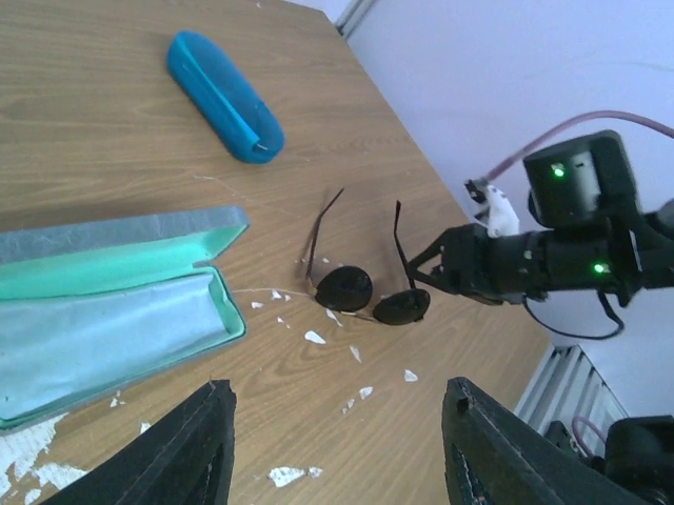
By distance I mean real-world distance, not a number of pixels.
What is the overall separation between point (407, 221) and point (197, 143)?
0.294m

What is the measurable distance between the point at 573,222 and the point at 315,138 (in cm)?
32.7

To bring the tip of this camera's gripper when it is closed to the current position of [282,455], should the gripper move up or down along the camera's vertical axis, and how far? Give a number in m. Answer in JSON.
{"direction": "down", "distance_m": 0.114}

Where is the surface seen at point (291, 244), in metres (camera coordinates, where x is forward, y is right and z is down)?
(0.419, -0.045, -0.012)

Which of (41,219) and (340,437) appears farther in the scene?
(340,437)

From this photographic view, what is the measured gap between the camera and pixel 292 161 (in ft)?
1.590

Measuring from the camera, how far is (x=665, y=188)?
22.54 inches

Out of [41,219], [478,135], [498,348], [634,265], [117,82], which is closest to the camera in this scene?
[41,219]

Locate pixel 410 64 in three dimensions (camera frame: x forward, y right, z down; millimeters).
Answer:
(755, 137, -353)

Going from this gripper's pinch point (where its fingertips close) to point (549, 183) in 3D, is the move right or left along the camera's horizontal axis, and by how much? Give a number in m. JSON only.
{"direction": "right", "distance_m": 0.167}

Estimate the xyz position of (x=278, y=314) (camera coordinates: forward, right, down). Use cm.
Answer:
(36.9, -5.1, 5.1)

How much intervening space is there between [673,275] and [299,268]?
306 millimetres

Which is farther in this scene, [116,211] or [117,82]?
[117,82]

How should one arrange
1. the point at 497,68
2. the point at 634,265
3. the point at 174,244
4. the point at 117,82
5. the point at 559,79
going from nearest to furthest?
1. the point at 174,244
2. the point at 634,265
3. the point at 117,82
4. the point at 559,79
5. the point at 497,68

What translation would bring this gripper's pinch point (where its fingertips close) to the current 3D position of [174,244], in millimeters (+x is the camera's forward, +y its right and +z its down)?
(165, -103, -42)

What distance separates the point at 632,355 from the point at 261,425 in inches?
24.91

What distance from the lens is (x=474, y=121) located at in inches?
27.90

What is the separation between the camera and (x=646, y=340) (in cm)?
63.5

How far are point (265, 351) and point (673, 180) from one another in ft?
1.964

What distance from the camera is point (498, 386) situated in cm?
51.4

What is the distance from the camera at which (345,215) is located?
0.497 m

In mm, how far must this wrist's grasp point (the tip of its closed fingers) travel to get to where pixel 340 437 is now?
276

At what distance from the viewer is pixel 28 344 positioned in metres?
0.235

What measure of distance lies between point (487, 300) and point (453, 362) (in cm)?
10.8

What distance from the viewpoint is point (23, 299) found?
0.766ft

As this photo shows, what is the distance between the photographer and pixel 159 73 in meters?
0.423

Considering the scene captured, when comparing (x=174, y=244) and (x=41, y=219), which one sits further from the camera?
(x=41, y=219)
